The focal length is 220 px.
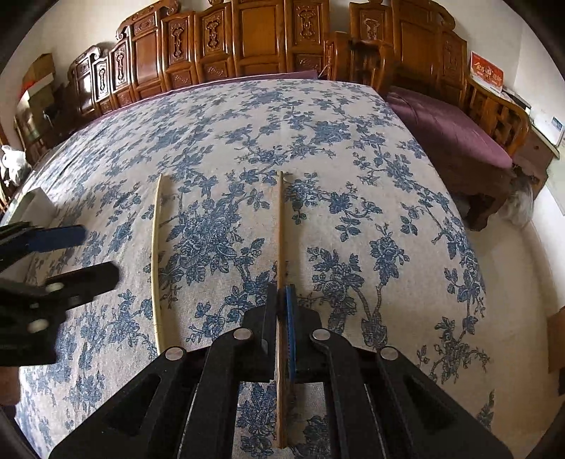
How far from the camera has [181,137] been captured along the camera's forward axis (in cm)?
26.3

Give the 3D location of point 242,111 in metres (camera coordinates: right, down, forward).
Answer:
(-0.061, -0.199, 0.297)

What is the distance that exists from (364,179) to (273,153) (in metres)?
0.097

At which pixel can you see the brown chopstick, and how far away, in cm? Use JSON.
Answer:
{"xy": [281, 226], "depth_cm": 15.8}

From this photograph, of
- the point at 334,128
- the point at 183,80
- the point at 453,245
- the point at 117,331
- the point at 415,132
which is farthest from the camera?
the point at 183,80

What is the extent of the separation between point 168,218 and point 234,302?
10.0cm

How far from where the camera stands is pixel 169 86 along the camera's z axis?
0.918m

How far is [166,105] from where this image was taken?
38.6 cm

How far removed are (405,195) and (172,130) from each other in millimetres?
337

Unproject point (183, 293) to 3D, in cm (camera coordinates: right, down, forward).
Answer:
(-6.6, 3.7, 13.3)

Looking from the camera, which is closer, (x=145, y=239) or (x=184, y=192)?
(x=145, y=239)

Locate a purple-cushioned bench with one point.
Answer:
(456, 131)

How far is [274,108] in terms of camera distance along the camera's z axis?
0.974ft

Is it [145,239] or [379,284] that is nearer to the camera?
[379,284]

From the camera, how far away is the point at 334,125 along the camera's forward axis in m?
0.255

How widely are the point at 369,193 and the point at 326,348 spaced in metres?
0.149

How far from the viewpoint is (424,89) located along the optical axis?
75.1 cm

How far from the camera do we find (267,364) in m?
0.064

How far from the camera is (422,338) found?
0.106 metres
